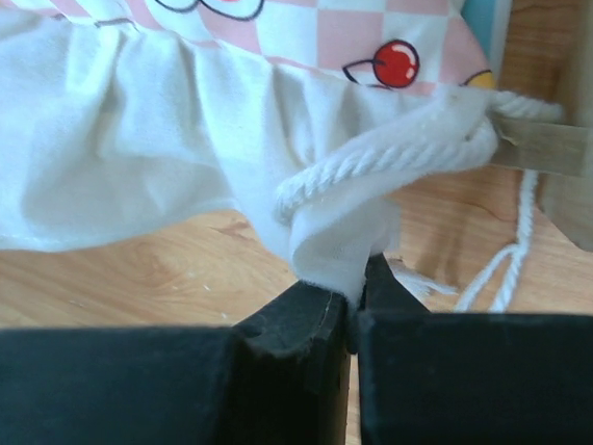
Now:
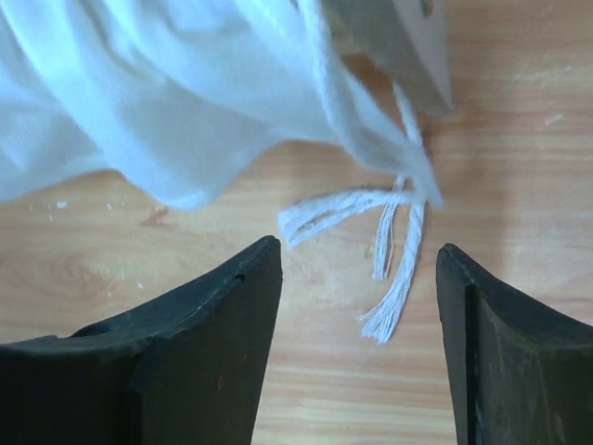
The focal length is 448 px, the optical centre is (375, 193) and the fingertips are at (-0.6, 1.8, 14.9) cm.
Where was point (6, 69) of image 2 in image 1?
[181, 131]
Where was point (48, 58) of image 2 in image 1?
[228, 138]
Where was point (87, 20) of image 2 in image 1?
[277, 114]
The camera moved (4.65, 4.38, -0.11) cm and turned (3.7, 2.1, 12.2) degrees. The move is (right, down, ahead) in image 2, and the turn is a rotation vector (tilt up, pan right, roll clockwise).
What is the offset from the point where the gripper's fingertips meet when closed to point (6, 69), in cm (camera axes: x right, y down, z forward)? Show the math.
Match in image 1: (181, 131)
Lens distortion: small
Corrected for the turn = (181, 131) rotated by (-3.7, -2.1, -12.2) degrees = (156, 204)
Parallax in x = 156 - 6 = 150 px
Pixels from centre = 156 - 375 = -219 px
Depth = (focal length * move right - pixels from centre * move ahead) / parallax = (448 * 4.65 - (-219) * (-0.11)) / 150 = (2083.2 - 24.09) / 150 = 2059.11 / 150 = 13.7 cm
Right of the camera ≈ -11.4 cm
Down from the camera ≈ -3.9 cm
From the fingertips = (right, down, depth) - fingertips = (-11.4, -3.9, 13.7) - (-0.6, 1.8, 14.9) = (-10.8, -5.7, -1.2) cm
Would closing now pinch that exact spot? no
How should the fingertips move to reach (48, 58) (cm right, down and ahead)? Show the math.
Match in image 1: (228, 138)
Lens distortion: small
Corrected for the turn = (228, 138) rotated by (-3.7, -2.1, -12.2) degrees = (205, 201)
Parallax in x = 205 - 48 = 157 px
Pixels from centre = 205 - 375 = -170 px
Depth = (focal length * move right - pixels from centre * move ahead) / parallax = (448 * 4.65 - (-170) * (-0.11)) / 157 = (2083.2 - 18.7) / 157 = 2064.5 / 157 = 13.1 cm
Right of the camera = (x - centre x) * depth / focal length = (48 - 375) * 13.1 / 448 = -9.6 cm
Down from the camera = (y - centre y) * depth / focal length = (58 - 193) * 13.1 / 448 = -3.9 cm
From the fingertips = (right, down, depth) - fingertips = (-9.6, -3.9, 13.1) - (-0.6, 1.8, 14.9) = (-9.0, -5.7, -1.8) cm
Would closing now pinch that exact spot? no
